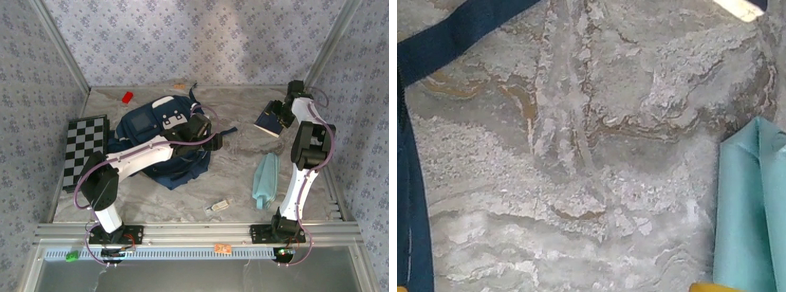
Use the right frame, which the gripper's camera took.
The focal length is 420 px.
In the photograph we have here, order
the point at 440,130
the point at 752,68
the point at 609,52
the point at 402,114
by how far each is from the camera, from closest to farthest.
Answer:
the point at 402,114 < the point at 440,130 < the point at 609,52 < the point at 752,68

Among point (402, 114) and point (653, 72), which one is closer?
point (402, 114)

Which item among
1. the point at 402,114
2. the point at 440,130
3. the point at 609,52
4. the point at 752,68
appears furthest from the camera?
the point at 752,68

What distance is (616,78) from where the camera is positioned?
0.993 ft

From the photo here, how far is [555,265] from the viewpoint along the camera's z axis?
25.3 cm

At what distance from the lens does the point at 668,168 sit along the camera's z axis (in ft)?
1.030

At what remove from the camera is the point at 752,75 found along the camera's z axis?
1.262 ft

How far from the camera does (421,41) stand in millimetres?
230

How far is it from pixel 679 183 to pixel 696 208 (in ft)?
0.077

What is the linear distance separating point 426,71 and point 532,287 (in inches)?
5.55

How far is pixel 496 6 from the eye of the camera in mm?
258

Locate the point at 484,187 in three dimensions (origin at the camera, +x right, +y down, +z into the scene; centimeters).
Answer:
(-6.3, 2.4, 23.7)

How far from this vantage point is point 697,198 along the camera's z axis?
0.324 m

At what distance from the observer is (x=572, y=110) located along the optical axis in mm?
279

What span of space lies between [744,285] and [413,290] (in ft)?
0.752

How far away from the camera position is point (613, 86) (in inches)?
11.82

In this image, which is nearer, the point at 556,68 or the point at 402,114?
the point at 402,114

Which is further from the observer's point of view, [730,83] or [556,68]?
[730,83]

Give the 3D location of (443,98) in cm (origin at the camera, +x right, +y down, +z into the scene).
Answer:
(-8.6, -2.7, 23.3)

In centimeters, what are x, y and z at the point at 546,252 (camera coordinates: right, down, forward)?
(-2.8, 6.5, 25.1)

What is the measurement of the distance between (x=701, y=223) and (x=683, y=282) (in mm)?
46

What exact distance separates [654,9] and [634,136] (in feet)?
0.350

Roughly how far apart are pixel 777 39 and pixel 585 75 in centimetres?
22.2
